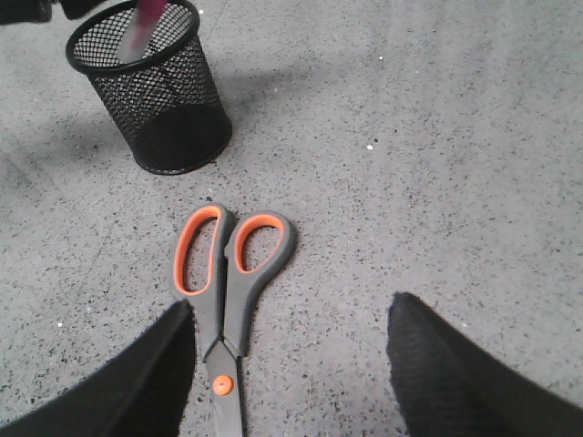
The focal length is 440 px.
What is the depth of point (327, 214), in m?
0.294
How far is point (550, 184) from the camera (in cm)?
27.8
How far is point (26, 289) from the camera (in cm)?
29.8
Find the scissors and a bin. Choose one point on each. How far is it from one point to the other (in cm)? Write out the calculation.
Scissors: at (225, 274), depth ≈ 27.1 cm
Bin: at (156, 91), depth ≈ 29.2 cm
Gap in the image plane ≈ 12.6 cm
Depth gap = 29.2 − 27.1 = 2.1 cm
Total distance = √(gap in the image plane² + depth gap²) = √(12.6² + 2.1²) = 12.8 cm
